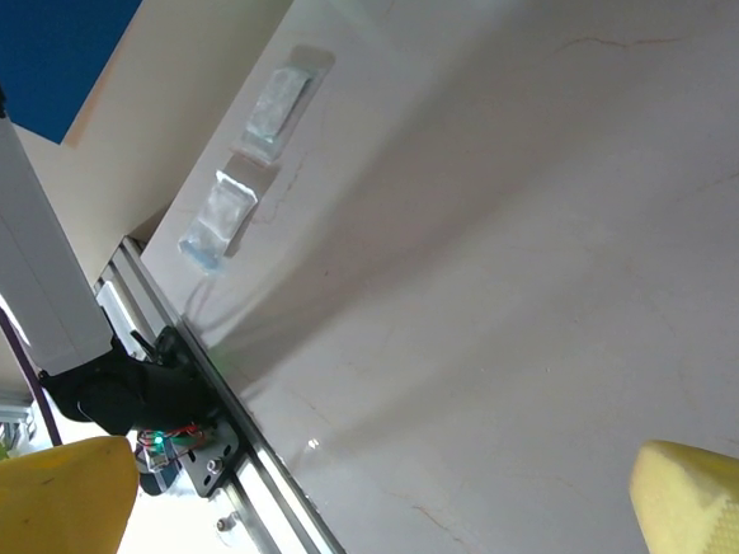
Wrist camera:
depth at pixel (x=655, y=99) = 32.2cm
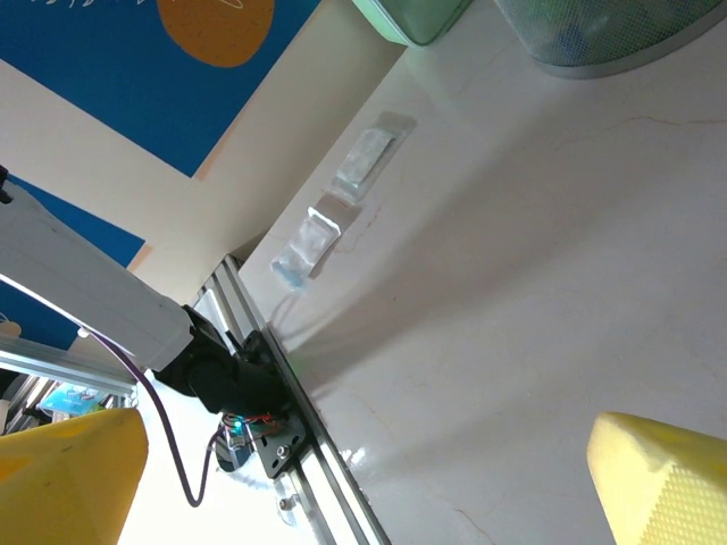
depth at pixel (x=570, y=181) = 39.8cm
